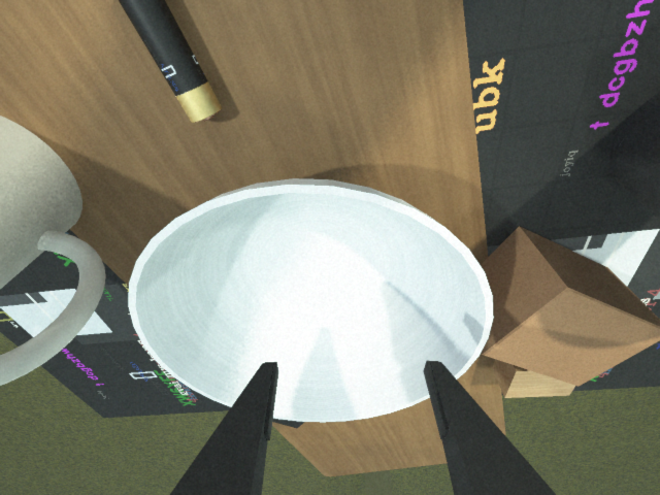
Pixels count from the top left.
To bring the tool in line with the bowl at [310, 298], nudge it left.
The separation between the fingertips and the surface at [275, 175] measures 4 in.
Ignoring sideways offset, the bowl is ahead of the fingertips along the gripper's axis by 3 in.
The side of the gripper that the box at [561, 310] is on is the right.
